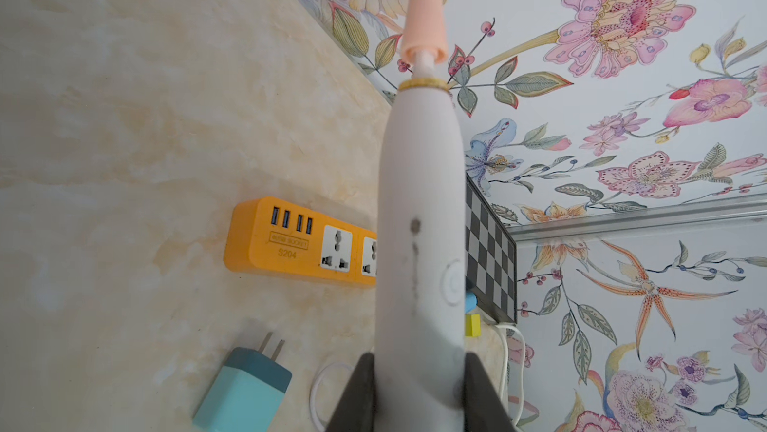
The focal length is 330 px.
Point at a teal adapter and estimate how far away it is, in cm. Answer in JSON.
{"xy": [245, 396], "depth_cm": 20.2}
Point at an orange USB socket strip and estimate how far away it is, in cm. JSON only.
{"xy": [284, 240], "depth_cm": 24.1}
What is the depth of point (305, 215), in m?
0.261
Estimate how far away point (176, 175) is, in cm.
21.4
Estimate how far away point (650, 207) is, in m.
0.687
